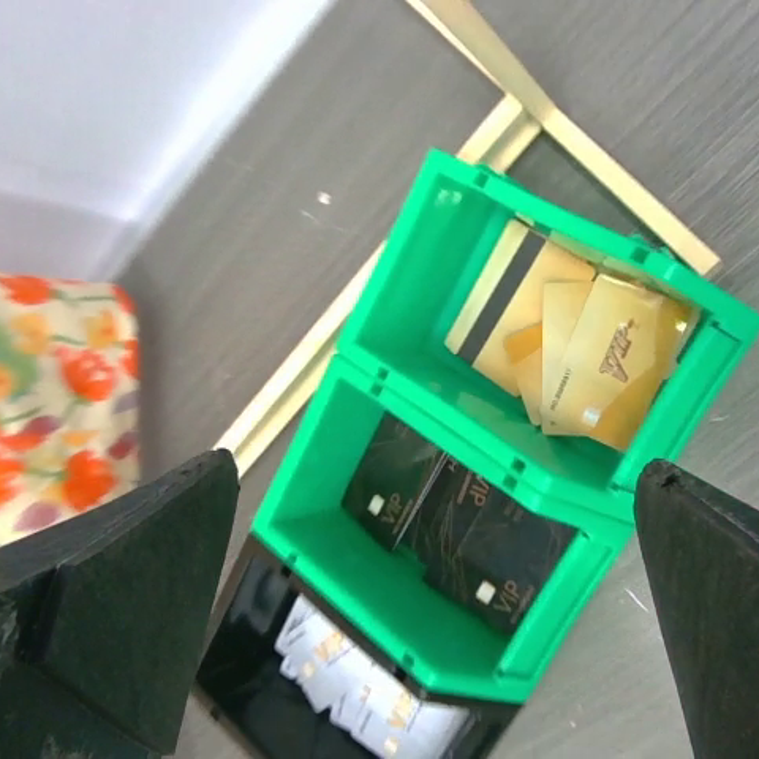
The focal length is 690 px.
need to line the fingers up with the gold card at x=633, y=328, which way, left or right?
Relative to the end effector, the gold card at x=633, y=328 falls on the right.
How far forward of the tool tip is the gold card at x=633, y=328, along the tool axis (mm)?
Looking down the gripper's axis, the fingertips are behind the gold card at x=633, y=328 by 179 mm.
